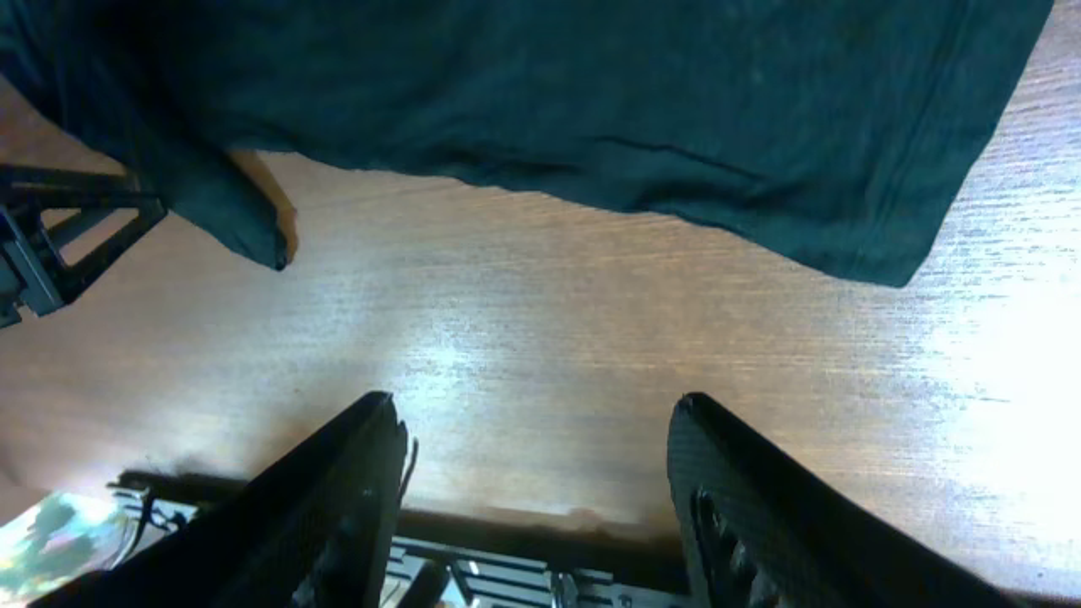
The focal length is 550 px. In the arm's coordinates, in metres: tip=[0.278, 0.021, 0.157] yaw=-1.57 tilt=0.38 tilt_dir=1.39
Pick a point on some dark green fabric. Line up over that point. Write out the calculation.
Dark green fabric: at (782, 120)
Spot straight below the gripper: (680, 252)
Error right in the picture ≈ 0.035 m
Error up in the picture ≈ 0.058 m
Picture right, in the arm's axes = (cos(yaw), sin(yaw)) = (cos(-1.57), sin(-1.57)) = (0.001, -1.000)
Picture up, in the arm's axes = (-sin(yaw), cos(yaw)) = (1.000, 0.001)
Move = error right · picture right + error up · picture up = 0.035 · (0.001, -1.000) + 0.058 · (1.000, 0.001) = (0.058, -0.035) m
Goal = tip + move = (0.278, 0.021) + (0.058, -0.035) = (0.336, -0.014) m
Distance to move = √(0.058² + (-0.035)²) = 0.068 m
Lined up already (within 0.02 m)? 0.068 ≥ 0.02, so no
